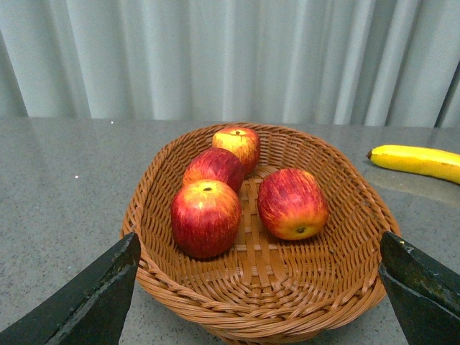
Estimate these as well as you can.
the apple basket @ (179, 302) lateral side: left
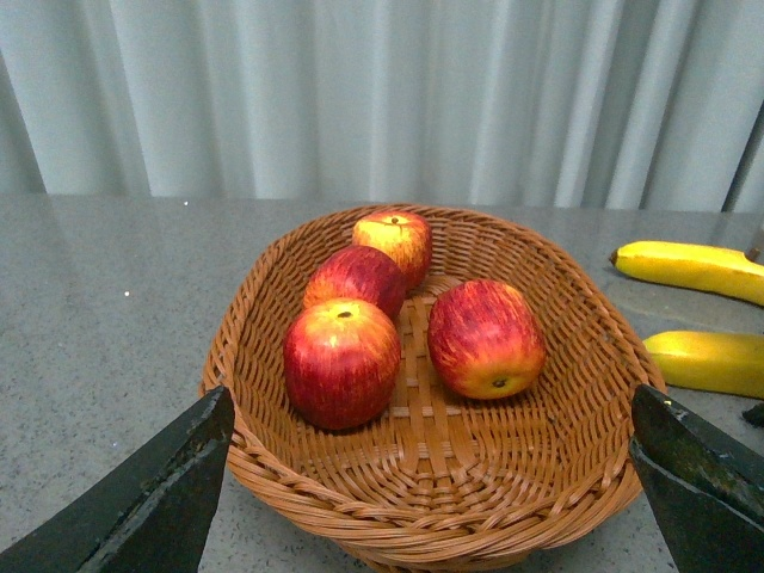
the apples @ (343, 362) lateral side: left
